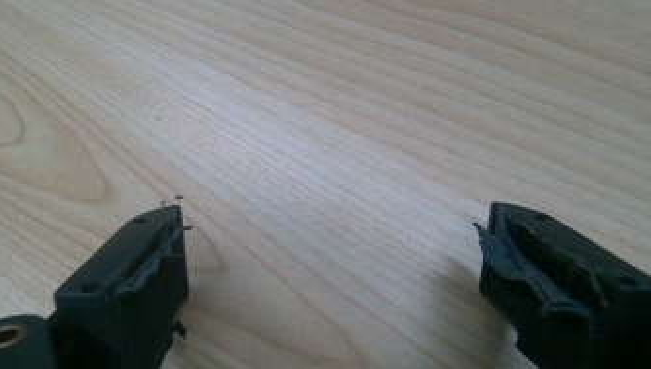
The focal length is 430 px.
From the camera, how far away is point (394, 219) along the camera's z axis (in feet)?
0.38

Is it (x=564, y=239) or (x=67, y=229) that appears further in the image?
(x=67, y=229)

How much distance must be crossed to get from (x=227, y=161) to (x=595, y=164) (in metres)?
0.11

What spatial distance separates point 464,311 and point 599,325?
4.3 centimetres

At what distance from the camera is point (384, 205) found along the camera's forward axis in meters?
0.12

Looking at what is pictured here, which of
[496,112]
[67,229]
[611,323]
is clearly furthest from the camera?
[496,112]

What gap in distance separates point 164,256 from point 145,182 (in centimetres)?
4.9

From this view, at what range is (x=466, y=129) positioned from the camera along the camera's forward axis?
133 millimetres

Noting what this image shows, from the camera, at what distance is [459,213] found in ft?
0.39

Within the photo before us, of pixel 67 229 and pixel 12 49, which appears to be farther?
pixel 12 49

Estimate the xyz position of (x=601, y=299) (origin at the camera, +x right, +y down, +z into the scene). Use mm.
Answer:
(40, 17, 63)

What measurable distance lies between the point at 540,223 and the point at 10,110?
15.0 centimetres

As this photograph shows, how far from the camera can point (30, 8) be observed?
154mm

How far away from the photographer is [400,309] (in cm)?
10.4

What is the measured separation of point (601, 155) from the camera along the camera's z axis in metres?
0.13

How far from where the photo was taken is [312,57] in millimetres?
147

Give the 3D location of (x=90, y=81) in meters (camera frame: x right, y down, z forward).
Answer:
(-0.078, -0.034, 0.137)

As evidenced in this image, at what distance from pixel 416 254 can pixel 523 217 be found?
3.4 cm

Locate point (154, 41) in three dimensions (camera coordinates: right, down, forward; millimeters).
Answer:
(-60, -50, 148)

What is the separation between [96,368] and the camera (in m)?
0.06

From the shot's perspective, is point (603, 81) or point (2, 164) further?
point (603, 81)

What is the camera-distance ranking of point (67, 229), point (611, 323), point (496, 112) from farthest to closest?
point (496, 112), point (67, 229), point (611, 323)

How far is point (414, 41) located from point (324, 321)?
0.10m
